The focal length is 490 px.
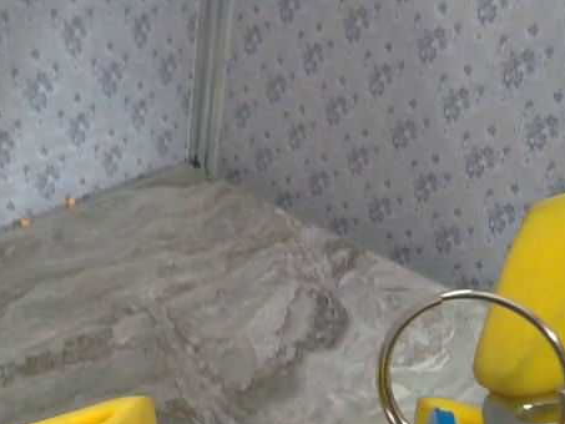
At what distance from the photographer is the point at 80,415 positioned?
7.9 cm

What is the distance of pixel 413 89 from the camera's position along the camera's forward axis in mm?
707

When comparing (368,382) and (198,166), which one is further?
(198,166)

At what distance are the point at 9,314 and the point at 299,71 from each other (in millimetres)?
542

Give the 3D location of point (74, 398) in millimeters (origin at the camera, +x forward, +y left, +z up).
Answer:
(436, 191, -171)

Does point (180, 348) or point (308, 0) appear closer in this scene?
point (180, 348)

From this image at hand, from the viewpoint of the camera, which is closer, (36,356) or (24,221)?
(36,356)

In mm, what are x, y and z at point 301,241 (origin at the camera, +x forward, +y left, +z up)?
(733, -28, -44)

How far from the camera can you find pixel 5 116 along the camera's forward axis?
23.98 inches

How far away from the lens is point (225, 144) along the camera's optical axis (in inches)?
36.70

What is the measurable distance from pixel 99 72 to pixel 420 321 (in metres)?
0.558

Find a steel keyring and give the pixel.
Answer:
(472,385)

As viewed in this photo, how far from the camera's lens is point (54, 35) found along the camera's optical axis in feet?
2.048

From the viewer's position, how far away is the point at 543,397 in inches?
2.61

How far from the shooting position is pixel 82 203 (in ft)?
2.402

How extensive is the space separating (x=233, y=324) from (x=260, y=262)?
13.0 cm

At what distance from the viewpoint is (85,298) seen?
0.552 m

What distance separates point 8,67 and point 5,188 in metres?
0.156
